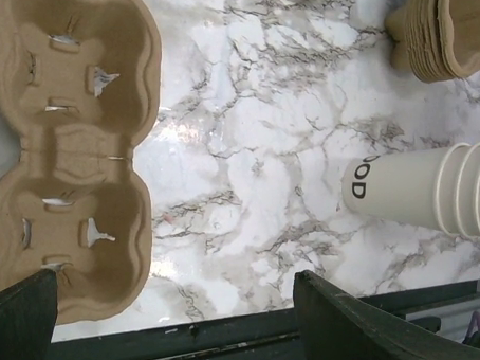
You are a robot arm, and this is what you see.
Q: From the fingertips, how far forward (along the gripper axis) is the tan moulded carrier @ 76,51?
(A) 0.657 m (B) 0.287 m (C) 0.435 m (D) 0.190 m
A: (D)
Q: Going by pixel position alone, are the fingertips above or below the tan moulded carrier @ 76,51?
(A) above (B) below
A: (B)
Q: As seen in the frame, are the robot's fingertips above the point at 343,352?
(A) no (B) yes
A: (B)
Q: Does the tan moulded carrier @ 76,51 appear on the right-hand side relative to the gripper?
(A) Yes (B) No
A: (B)
